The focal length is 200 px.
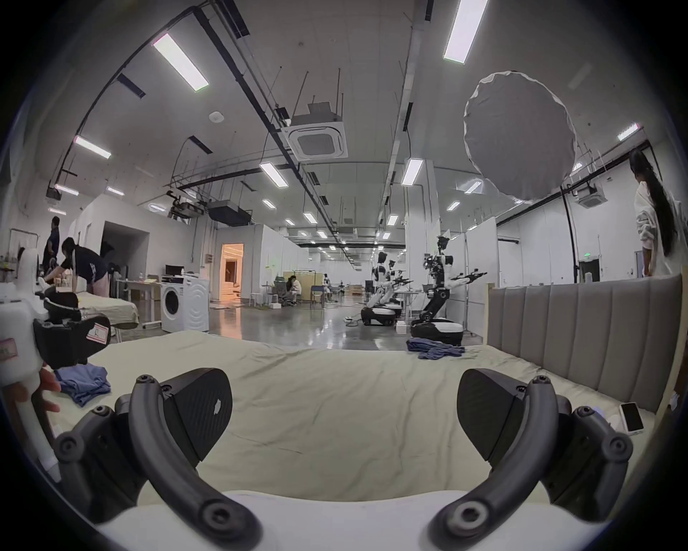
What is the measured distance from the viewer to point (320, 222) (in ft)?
29.164

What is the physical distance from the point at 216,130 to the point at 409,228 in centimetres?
702.0

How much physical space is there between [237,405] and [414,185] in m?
7.500

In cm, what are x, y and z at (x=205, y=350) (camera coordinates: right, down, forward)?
(-69.0, 37.1, 82.6)

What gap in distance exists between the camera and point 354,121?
15.378 feet

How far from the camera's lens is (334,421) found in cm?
43.0

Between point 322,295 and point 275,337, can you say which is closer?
point 275,337

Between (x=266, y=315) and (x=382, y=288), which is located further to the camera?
(x=266, y=315)

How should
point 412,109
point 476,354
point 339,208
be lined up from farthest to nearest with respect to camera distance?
point 339,208 > point 412,109 > point 476,354

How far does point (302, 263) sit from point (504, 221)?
9.398m

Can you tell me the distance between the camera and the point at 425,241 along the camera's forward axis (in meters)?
6.231

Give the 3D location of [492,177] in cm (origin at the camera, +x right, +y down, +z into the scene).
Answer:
(102.2, -67.9, 105.6)

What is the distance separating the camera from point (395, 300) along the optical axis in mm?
5218

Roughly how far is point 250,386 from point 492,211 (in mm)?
10603

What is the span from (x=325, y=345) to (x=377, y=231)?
6433mm

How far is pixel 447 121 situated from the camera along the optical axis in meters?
4.068

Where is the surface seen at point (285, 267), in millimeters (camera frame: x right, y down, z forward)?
(-2360, -349, 8055)

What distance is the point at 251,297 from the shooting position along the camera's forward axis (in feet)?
23.255

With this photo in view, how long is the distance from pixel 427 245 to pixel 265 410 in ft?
21.512

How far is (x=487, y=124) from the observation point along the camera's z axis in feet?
2.834

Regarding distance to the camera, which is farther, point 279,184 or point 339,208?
point 339,208

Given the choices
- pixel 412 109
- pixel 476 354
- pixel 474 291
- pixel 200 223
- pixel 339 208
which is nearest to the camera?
pixel 476 354

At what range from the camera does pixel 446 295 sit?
101.46 inches
